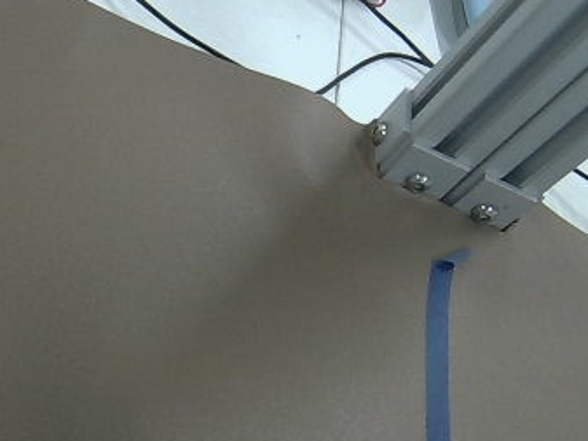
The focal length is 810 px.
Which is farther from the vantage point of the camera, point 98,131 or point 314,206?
point 314,206

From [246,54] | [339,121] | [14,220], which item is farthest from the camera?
[246,54]

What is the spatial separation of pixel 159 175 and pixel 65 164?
0.112 feet

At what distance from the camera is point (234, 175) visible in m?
0.30

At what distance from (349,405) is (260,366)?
3.3 cm

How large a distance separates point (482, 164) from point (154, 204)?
132mm

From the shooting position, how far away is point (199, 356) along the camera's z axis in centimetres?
25.0

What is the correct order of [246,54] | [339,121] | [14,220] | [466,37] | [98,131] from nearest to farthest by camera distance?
1. [14,220]
2. [98,131]
3. [466,37]
4. [339,121]
5. [246,54]

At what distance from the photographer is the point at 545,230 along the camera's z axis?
37.6 cm

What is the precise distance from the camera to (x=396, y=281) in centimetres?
31.3

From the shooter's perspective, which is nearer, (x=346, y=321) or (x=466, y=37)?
(x=346, y=321)

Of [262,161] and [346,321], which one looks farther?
[262,161]

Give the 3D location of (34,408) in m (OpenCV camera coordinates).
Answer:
(-0.071, 0.052, 0.213)

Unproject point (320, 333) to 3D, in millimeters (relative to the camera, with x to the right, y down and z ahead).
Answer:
(9, 39, 280)

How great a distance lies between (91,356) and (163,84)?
0.404 ft

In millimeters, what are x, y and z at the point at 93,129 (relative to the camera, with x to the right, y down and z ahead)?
(-70, -32, 282)

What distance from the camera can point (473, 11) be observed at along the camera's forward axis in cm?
64.1

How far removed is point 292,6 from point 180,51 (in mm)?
266

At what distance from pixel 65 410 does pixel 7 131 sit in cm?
9.9

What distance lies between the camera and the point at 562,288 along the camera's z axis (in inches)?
14.23

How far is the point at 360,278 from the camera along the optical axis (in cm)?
30.5

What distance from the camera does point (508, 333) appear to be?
1.075 ft

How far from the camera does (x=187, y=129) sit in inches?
12.00
